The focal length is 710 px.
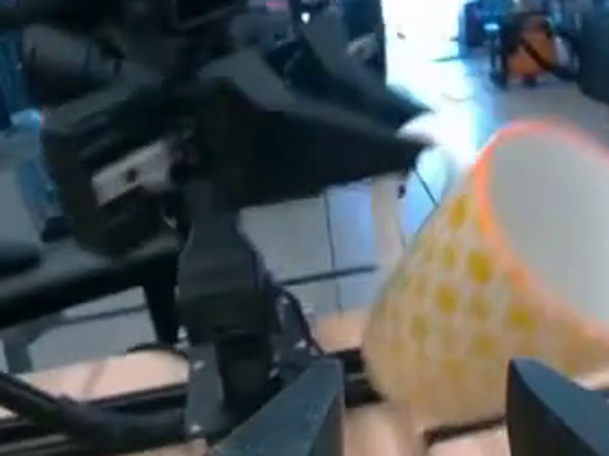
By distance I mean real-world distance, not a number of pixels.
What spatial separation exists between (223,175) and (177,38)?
57 mm

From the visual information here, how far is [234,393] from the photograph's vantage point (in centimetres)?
64.7

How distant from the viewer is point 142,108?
25.5 cm

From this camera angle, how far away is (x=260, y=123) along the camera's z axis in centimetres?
26.4

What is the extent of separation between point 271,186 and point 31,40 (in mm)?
124

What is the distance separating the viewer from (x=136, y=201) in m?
0.258

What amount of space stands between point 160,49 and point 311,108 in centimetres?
6.6

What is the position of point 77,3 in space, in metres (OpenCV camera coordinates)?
(-0.093, -0.093, 0.307)

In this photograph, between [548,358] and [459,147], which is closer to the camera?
[548,358]

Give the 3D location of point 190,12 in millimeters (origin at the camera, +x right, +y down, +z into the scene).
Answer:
(-43, -82, 279)

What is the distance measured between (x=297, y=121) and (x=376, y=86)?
0.137 feet

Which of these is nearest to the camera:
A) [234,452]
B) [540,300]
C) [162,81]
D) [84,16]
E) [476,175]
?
[234,452]

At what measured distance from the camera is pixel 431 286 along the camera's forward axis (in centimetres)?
23.3

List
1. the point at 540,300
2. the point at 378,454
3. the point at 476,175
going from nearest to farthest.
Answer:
1. the point at 540,300
2. the point at 476,175
3. the point at 378,454

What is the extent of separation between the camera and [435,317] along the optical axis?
0.764ft

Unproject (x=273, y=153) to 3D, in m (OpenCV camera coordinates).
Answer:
(-0.011, -0.028, 0.271)

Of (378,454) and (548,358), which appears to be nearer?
(548,358)

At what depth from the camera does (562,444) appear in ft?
0.260

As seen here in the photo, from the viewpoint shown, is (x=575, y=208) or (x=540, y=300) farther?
(x=575, y=208)

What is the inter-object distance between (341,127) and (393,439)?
0.424 meters

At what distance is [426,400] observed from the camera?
24.8 cm

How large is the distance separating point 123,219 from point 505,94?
4.534 metres

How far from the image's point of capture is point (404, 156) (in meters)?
0.253
